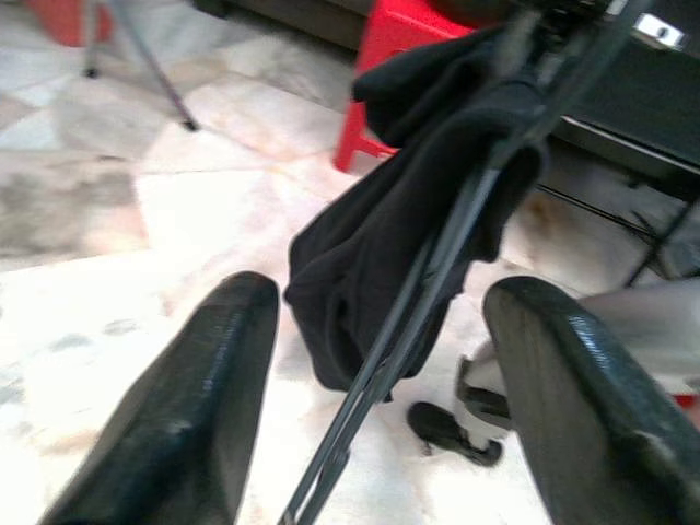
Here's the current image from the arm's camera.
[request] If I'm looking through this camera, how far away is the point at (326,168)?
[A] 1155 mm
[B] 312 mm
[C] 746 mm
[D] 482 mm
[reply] A
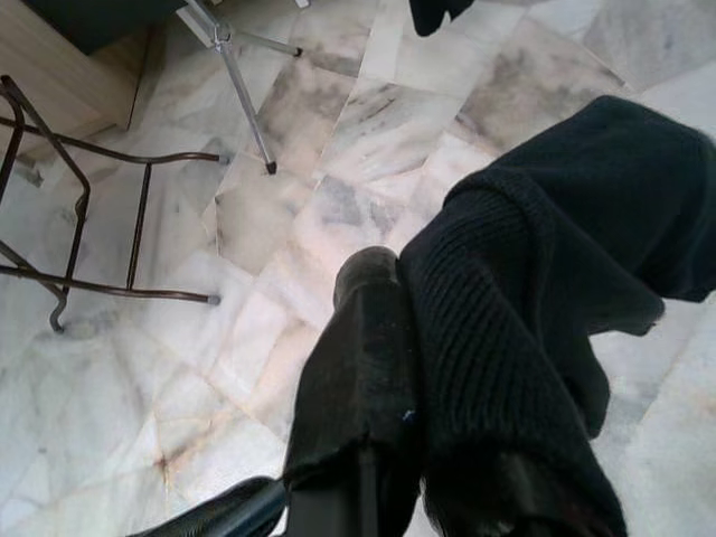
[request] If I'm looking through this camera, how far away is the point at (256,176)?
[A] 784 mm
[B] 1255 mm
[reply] B
